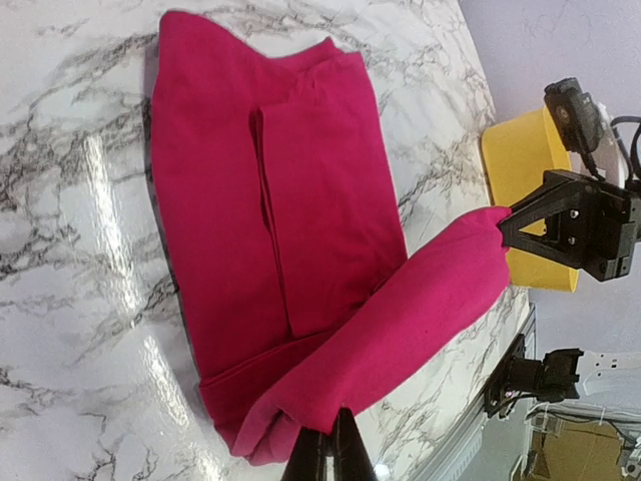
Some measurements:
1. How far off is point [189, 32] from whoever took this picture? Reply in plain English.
The camera is separated from point [189, 32] by 0.170 metres.
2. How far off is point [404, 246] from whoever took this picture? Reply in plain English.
The camera is separated from point [404, 246] by 0.310 metres.
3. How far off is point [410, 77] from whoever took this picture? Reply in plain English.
The camera is separated from point [410, 77] by 0.367 metres.
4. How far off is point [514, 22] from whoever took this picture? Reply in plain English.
The camera is separated from point [514, 22] by 0.521 metres.
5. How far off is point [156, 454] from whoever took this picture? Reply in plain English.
The camera is separated from point [156, 454] by 0.167 metres.
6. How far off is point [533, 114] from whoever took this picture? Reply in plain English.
The camera is separated from point [533, 114] by 0.412 metres.
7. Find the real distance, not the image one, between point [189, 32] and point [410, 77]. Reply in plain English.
The Euclidean distance from point [189, 32] to point [410, 77] measures 0.281 metres.
